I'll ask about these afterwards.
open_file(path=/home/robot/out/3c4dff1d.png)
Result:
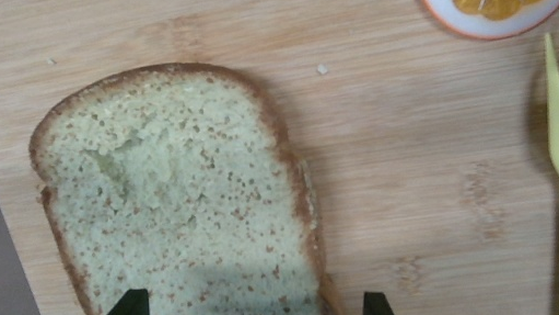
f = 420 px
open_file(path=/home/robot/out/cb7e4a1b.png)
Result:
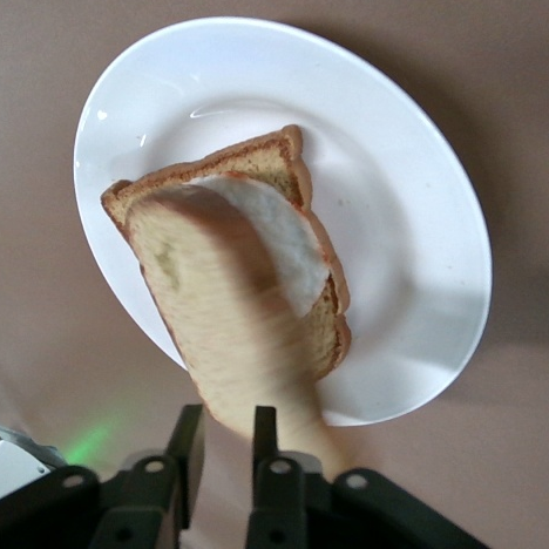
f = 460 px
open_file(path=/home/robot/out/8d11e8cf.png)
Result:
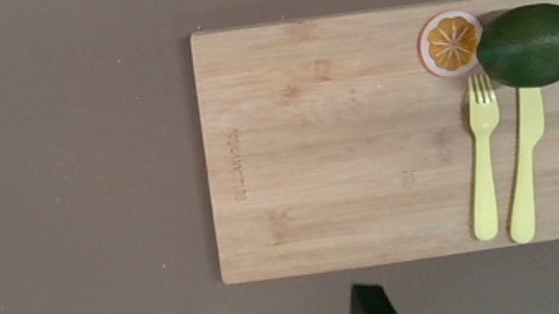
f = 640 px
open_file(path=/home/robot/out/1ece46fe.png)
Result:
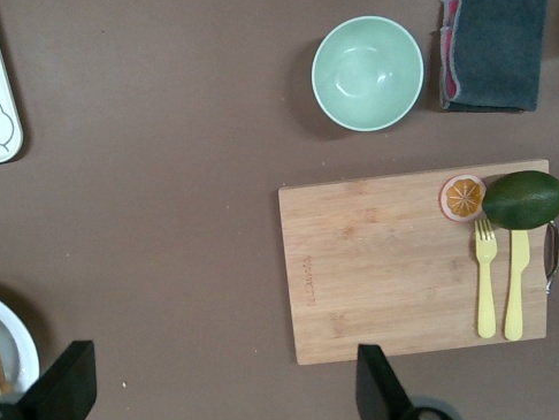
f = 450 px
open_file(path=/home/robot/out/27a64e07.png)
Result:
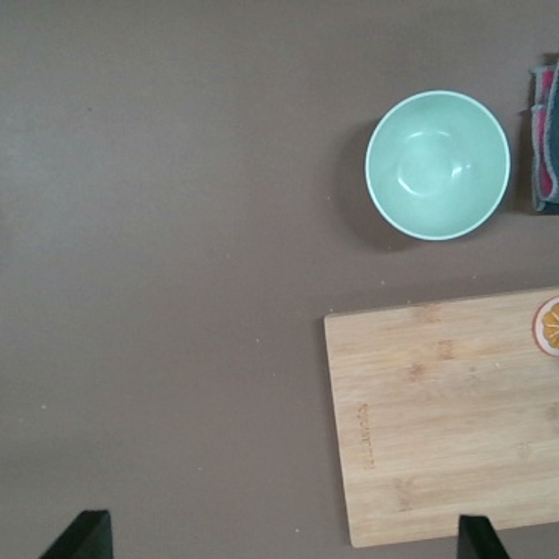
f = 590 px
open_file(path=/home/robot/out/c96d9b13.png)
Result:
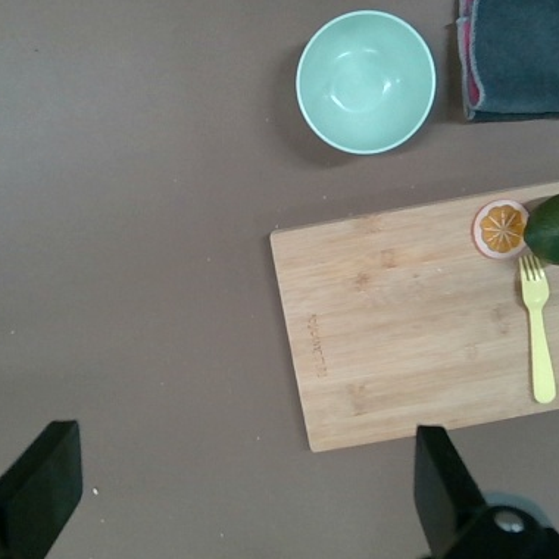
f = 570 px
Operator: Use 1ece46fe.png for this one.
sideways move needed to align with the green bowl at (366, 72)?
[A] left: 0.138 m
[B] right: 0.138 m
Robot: [B] right: 0.138 m
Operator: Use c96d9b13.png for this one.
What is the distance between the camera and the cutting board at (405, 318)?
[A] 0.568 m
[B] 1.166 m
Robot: [A] 0.568 m
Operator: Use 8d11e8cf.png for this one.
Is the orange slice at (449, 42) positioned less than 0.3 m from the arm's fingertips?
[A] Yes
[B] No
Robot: [B] No
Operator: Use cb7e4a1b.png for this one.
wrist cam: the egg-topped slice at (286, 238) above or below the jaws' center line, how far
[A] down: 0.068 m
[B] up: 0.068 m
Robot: [B] up: 0.068 m
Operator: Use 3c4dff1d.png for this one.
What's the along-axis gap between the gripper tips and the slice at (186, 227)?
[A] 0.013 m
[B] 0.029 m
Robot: [A] 0.013 m
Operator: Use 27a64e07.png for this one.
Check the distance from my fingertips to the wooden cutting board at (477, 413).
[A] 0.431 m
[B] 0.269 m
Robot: [A] 0.431 m
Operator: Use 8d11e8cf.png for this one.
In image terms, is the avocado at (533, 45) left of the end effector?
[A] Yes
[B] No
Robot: [B] No
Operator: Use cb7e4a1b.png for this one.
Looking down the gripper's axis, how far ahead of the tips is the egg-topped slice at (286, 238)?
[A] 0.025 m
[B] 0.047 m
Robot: [B] 0.047 m
